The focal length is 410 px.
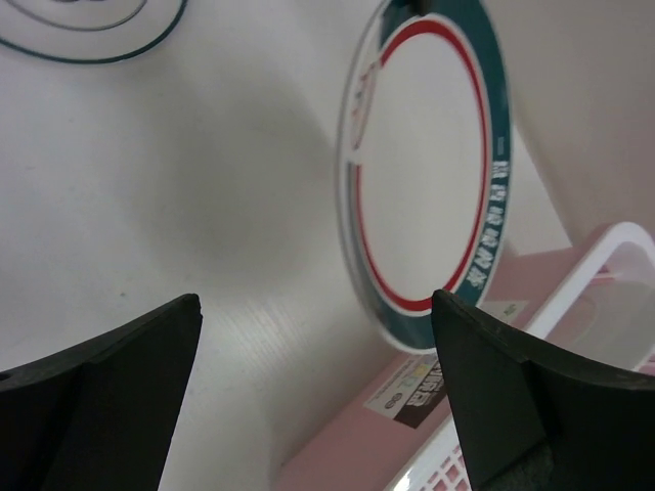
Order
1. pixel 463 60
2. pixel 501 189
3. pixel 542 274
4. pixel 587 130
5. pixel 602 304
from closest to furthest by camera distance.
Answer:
1. pixel 463 60
2. pixel 501 189
3. pixel 602 304
4. pixel 542 274
5. pixel 587 130

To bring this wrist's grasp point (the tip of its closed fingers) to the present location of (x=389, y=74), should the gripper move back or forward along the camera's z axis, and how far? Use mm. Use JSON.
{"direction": "forward", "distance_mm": 19}

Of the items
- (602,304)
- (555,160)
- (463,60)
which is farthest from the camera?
(555,160)

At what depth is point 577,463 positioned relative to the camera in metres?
0.064

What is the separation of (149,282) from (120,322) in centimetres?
3.6

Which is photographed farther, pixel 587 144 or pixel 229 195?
pixel 587 144

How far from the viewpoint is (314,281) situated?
374mm

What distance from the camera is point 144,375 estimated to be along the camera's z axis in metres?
0.103

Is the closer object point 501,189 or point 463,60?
point 463,60

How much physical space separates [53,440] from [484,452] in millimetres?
93

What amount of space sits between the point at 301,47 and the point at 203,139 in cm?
13.8

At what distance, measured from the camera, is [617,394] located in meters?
0.053

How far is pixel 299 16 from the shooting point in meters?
0.388

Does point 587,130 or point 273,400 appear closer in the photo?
point 273,400

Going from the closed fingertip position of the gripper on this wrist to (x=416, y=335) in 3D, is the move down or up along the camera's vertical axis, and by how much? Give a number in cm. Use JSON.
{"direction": "down", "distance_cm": 2.1}

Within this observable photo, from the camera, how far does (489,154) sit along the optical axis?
24.6cm

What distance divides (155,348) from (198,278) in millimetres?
228

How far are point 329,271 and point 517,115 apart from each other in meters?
0.339

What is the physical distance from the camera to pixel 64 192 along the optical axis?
29.4 cm

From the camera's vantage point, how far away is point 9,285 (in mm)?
275

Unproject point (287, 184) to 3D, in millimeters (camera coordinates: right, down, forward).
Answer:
(-39, -58, 369)

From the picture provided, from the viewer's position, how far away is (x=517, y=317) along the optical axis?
1.066 ft

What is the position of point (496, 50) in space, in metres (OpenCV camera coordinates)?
(0.093, -0.110, 0.223)

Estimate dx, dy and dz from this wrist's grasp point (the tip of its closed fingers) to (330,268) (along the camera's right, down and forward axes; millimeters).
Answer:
(6, 0, 233)

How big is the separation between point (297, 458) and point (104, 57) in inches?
14.17

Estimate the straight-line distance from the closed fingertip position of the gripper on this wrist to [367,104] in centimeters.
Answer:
7.6

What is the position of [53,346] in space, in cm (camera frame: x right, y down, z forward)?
(-19.6, 7.0, 28.4)
